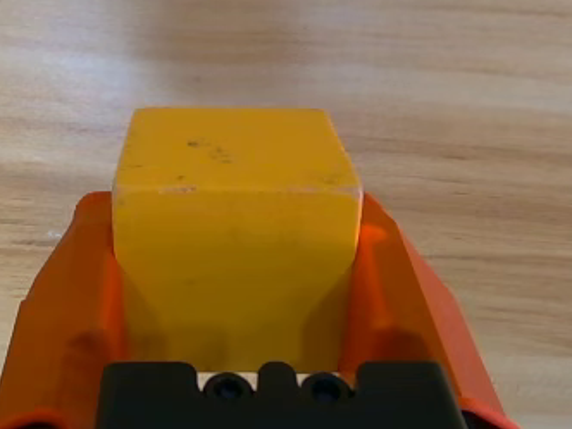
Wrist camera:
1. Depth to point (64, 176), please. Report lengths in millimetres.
Approx. 204mm.
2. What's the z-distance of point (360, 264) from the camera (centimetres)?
Approx. 12.3cm.
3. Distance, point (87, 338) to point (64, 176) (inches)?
Approx. 4.6in.
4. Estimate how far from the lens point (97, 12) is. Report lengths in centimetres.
Approx. 18.2cm.
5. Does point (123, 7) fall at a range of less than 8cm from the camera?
No.
